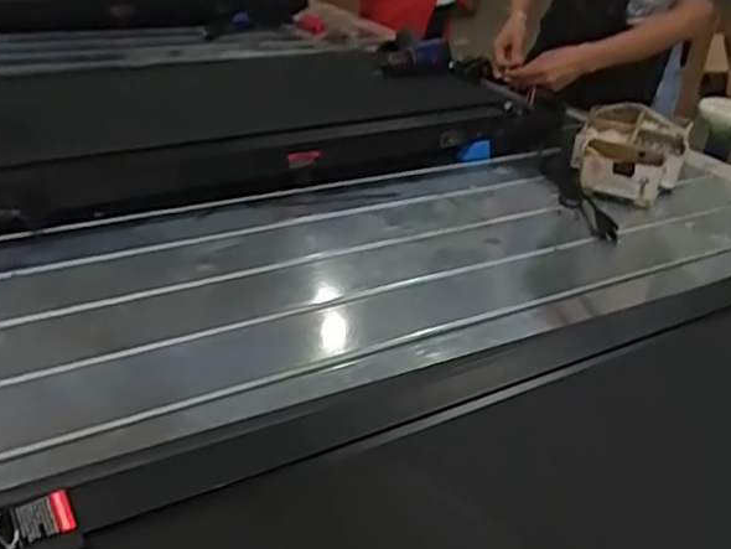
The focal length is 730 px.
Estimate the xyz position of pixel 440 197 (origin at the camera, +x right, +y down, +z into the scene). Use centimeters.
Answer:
(12.2, -12.5, 118.2)

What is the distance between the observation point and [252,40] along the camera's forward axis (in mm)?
2174

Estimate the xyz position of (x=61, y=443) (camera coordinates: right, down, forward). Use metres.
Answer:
(-0.254, 0.141, 0.614)

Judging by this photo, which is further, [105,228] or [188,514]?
[105,228]

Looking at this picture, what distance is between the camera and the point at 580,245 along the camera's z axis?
1031 millimetres

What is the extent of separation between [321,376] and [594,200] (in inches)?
25.32

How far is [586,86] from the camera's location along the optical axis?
56.94 inches

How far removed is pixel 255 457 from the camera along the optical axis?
508mm

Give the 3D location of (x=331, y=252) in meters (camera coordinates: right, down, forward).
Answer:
(-0.046, -0.030, 0.986)

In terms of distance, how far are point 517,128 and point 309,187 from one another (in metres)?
0.452

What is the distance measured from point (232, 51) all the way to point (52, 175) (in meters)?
1.294

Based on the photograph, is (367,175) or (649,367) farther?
(367,175)

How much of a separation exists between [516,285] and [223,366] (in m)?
0.406

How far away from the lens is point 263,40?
7.201 ft

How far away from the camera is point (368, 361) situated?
0.757m

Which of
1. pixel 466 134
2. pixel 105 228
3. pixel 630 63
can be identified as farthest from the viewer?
pixel 630 63

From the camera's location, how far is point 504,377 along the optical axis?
610 mm

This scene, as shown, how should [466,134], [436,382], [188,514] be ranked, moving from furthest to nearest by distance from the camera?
[466,134] > [436,382] > [188,514]

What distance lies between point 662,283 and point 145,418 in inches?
26.58

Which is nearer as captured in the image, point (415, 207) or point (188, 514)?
point (188, 514)

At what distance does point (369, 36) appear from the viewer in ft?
8.084

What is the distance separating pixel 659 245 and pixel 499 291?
0.884 ft

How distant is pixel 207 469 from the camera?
49.8 cm
